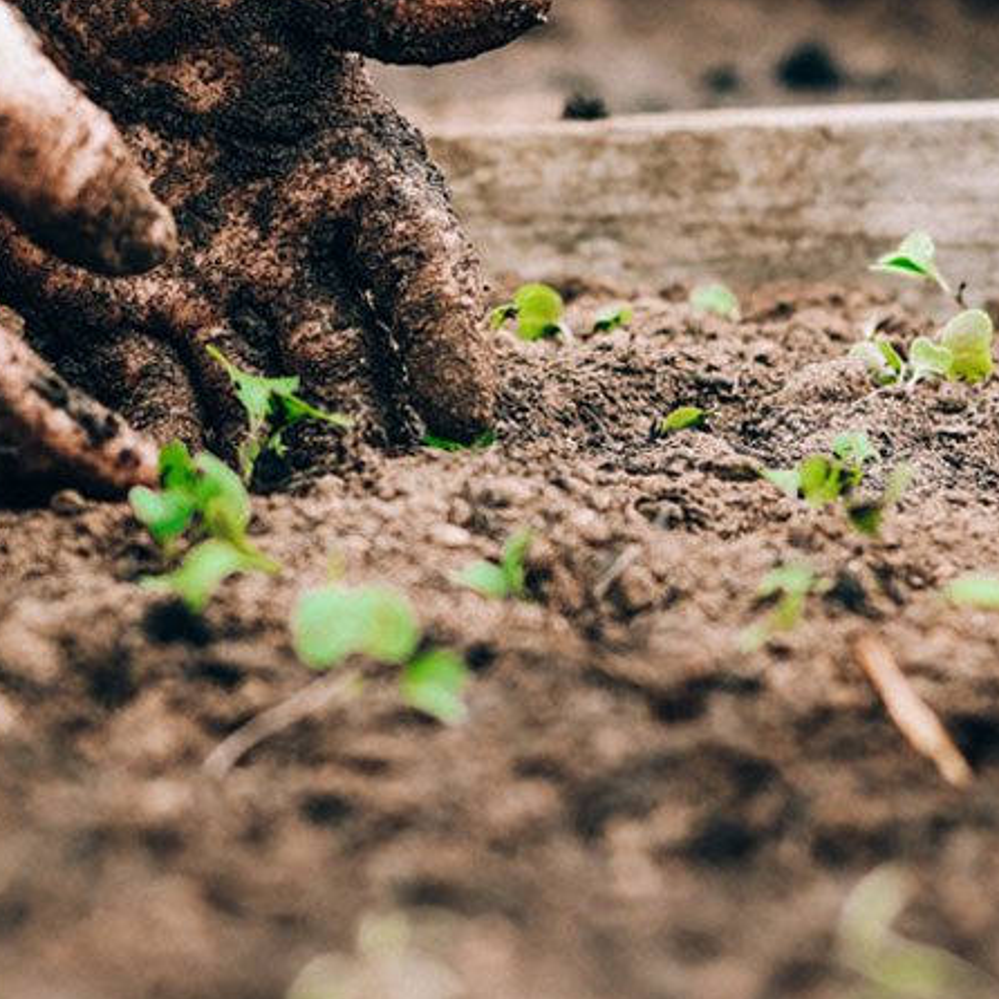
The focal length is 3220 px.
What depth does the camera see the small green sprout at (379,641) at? Approx. 66.3 centimeters.
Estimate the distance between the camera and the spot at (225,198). Approx. 86.5 centimeters.
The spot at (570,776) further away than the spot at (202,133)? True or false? False.
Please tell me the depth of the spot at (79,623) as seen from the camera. Approx. 70.2 centimeters.
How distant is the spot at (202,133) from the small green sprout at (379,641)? Approx. 23.6 centimeters.
